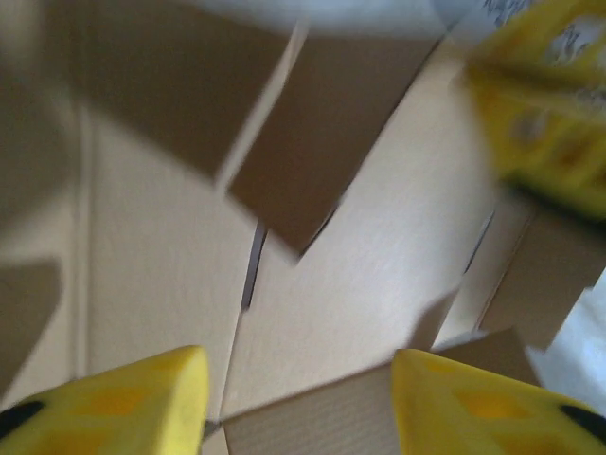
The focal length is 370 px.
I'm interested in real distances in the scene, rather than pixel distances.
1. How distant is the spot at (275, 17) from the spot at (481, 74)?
27.4 cm
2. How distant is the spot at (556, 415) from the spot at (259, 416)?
13.3 cm
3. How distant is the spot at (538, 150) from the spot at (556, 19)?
3.2 cm
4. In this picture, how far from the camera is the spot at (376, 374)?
21.1 cm
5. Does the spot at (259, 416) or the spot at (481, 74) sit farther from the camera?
The spot at (259, 416)
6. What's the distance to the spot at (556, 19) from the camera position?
9.0 cm
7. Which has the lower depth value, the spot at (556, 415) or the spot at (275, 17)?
The spot at (556, 415)
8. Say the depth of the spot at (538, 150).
9.4 cm
